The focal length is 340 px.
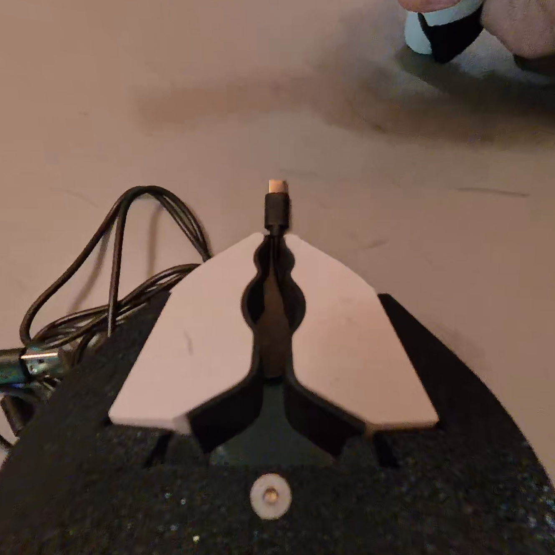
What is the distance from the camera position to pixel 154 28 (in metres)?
0.164

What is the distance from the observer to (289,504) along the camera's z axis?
0.165ft

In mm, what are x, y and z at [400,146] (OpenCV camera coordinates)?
(58, -62, 157)

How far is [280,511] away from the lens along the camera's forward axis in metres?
0.052

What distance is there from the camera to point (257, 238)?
0.391 ft

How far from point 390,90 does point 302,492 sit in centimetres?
17.4

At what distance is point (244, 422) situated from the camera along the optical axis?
75mm

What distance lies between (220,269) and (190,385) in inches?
1.66

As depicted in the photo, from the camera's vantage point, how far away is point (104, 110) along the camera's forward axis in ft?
0.512

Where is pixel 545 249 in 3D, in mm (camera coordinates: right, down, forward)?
(118, -13, 150)

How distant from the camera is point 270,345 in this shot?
14.0 centimetres

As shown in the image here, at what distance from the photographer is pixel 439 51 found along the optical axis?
0.158 metres

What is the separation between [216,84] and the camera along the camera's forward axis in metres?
0.160

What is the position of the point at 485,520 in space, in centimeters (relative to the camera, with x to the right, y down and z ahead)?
(2.9, 3.4, 4.8)

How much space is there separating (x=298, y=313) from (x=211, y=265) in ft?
0.104
